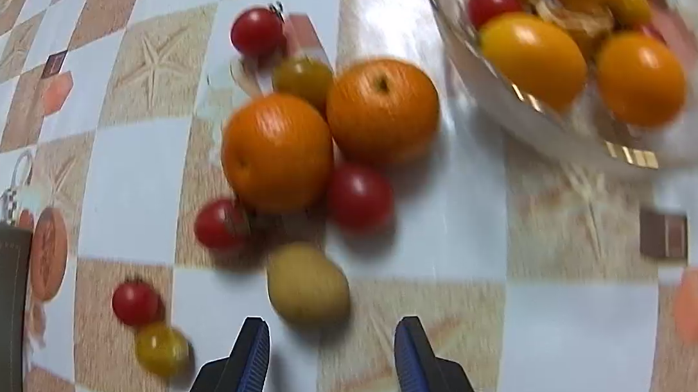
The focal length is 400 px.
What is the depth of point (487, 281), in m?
0.122
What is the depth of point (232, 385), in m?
0.084
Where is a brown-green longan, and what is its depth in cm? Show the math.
Location: (308, 283)
Edge pixels: (304, 243), (311, 325)
Apparent span = √((311 − 304)² + (325 − 243)²) = 82 px
Physical span ≈ 2.5 cm
Distance = focal length × physical span / apparent span = 400 × 2.5 / 82 = 12.2 cm
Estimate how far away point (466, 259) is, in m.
0.124
